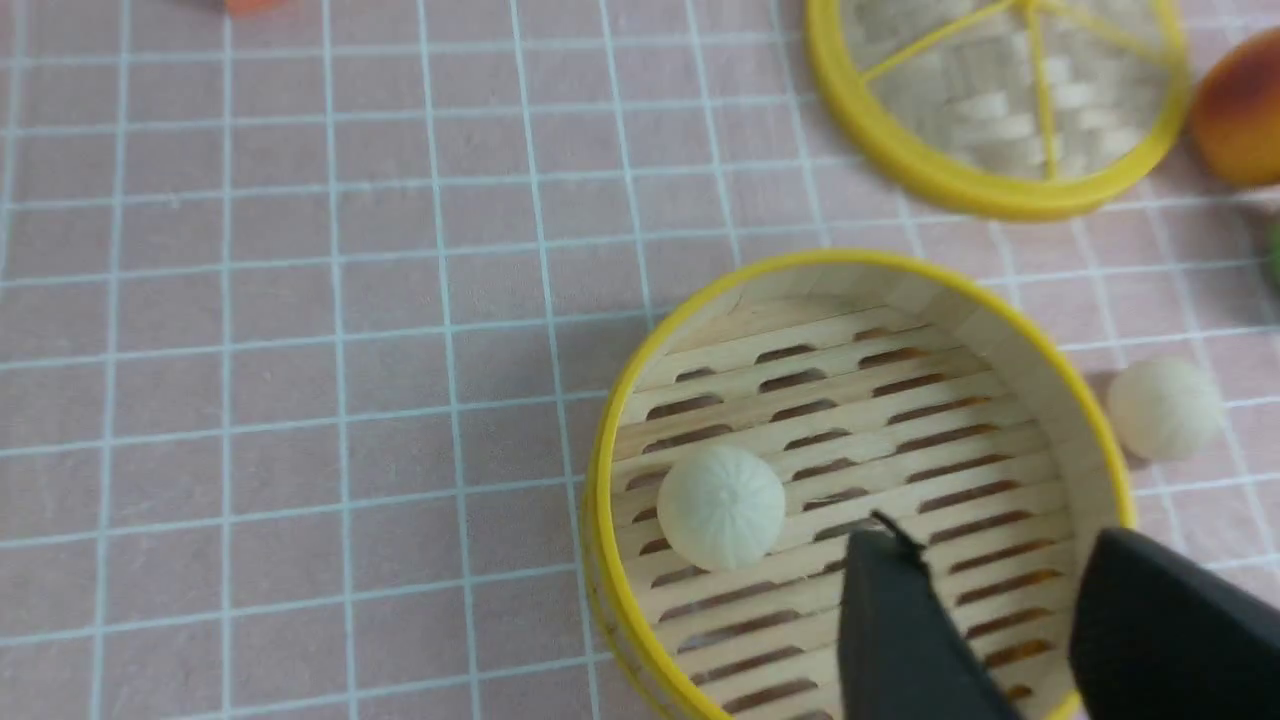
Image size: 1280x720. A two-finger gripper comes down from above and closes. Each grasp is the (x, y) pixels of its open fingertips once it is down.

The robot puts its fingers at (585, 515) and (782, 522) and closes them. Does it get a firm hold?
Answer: No

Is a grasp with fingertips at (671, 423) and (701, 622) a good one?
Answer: Yes

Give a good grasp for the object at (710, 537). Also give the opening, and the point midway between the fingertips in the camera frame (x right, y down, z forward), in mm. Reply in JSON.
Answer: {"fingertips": [[657, 446], [769, 585]], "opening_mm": 72, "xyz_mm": [28, 59, 370]}

